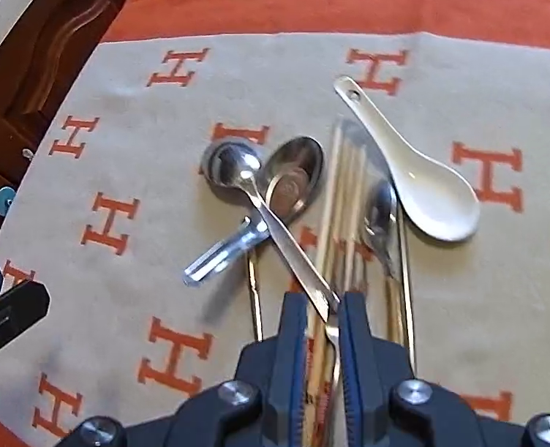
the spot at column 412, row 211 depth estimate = 0.25 m
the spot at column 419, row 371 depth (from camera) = 0.22 m
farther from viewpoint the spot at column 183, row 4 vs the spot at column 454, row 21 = the spot at column 183, row 4
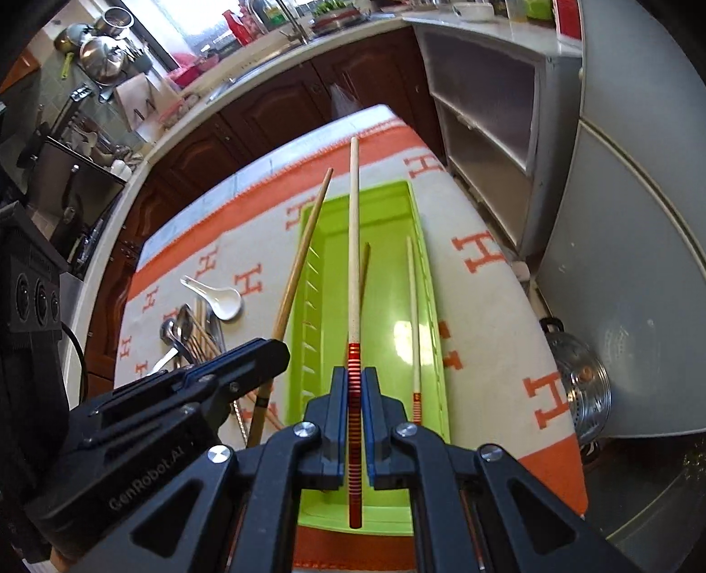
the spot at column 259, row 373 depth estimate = 0.12 m
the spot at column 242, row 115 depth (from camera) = 0.80 m
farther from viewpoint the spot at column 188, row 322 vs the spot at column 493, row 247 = the spot at column 188, row 322
